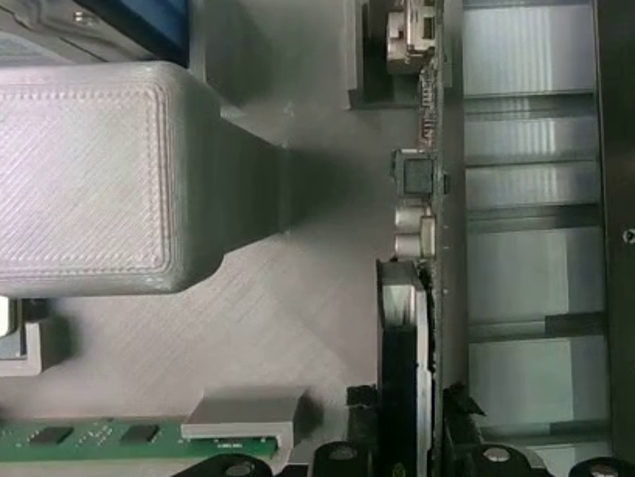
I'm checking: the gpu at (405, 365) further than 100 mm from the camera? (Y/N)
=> Y
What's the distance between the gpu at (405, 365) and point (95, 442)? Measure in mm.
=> 123 mm
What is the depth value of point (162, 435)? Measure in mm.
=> 208 mm
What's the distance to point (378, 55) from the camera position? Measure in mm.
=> 188 mm
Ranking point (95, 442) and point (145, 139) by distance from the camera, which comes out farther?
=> point (95, 442)
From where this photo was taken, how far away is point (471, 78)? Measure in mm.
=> 213 mm
